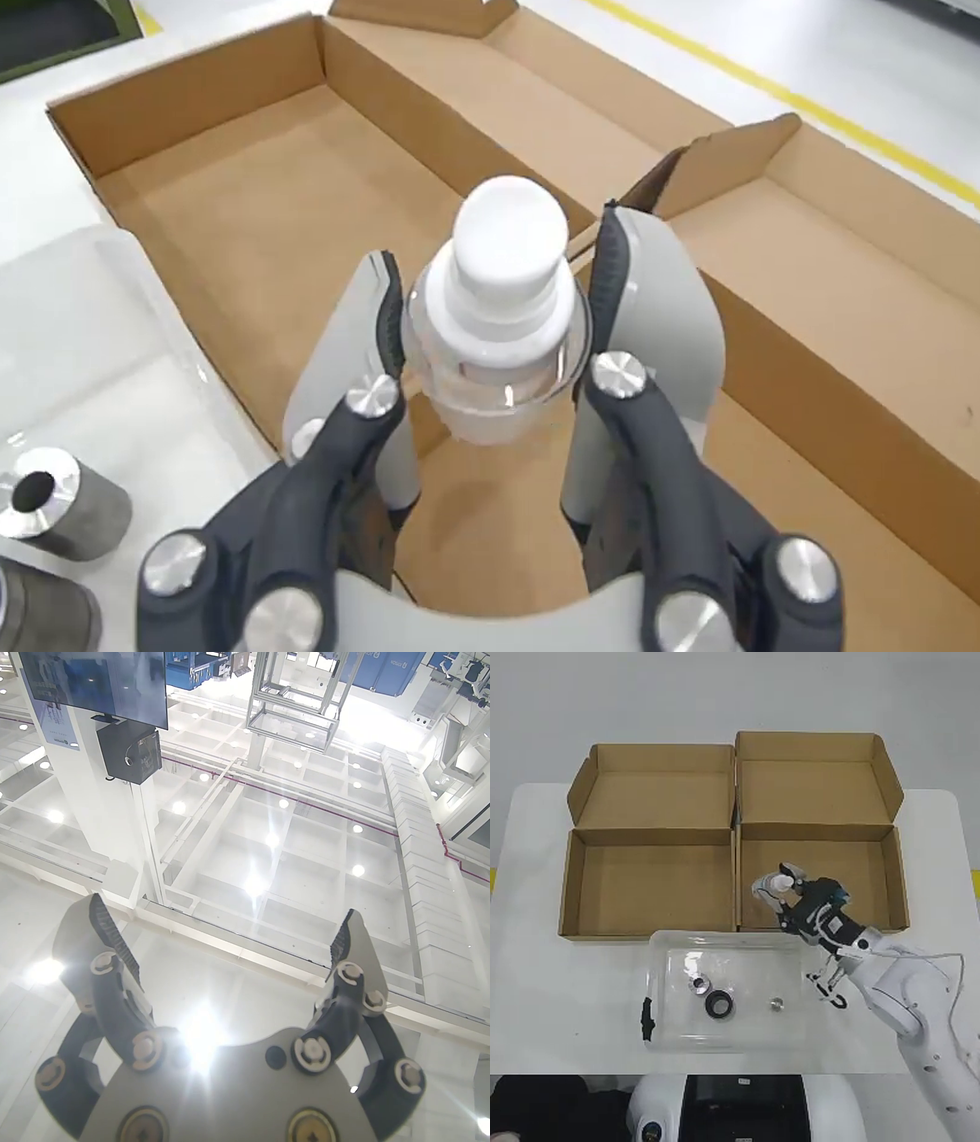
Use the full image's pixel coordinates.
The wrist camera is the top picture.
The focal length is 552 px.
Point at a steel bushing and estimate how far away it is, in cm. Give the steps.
Pixel: (58, 502)
Opposite edges: (44, 550), (77, 459)
Size in the image = sqrt((77 - 44)**2 + (550 - 459)**2) = 97 px
True size ~ 4.0 cm
Distance from the camera = focal length * true size / size in the image = 552 * 4.0 / 97 = 22.8 cm
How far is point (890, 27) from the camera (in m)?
2.063
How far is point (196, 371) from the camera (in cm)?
21.5
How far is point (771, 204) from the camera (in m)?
0.411
